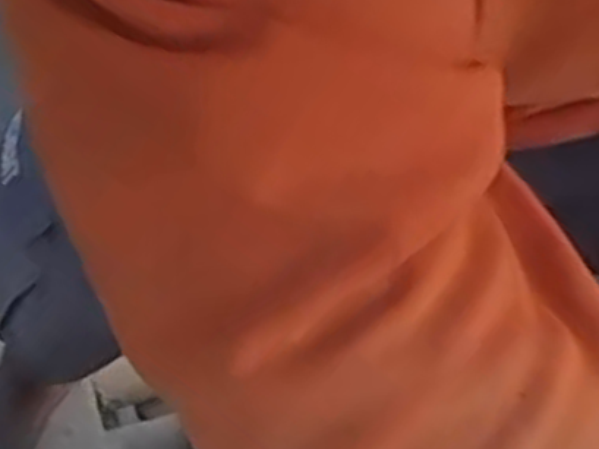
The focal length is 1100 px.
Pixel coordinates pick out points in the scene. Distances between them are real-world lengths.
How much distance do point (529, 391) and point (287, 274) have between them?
0.051 metres

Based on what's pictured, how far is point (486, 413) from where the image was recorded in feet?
0.678

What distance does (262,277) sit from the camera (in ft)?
0.643

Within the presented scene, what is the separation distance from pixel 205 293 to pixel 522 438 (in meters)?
0.062

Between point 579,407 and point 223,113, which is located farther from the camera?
point 579,407

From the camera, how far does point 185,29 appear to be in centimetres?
18.2

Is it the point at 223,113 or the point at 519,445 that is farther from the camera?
the point at 519,445

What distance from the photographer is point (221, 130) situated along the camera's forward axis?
185 millimetres

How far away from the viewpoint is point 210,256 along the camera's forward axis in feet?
0.643

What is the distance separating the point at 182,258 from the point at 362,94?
0.042 metres

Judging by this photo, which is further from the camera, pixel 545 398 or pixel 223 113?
pixel 545 398

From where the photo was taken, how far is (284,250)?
195 mm

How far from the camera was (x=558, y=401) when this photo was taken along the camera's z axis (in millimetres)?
214

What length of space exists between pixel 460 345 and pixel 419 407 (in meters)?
0.015

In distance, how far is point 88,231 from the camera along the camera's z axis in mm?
204

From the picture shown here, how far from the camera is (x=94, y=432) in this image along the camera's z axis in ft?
3.747

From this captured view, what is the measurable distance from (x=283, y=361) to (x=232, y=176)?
35 mm

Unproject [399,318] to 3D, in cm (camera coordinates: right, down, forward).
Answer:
(1.8, 1.7, 20.6)

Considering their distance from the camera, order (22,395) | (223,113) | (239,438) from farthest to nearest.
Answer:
(22,395) → (239,438) → (223,113)

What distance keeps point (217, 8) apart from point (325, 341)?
0.063m

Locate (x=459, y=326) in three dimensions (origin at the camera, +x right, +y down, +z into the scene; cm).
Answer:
(2.9, 1.9, 21.1)

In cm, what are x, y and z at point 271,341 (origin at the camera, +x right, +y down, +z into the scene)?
(-0.5, 2.1, 19.7)

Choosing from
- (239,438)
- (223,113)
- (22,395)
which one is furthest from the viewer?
(22,395)
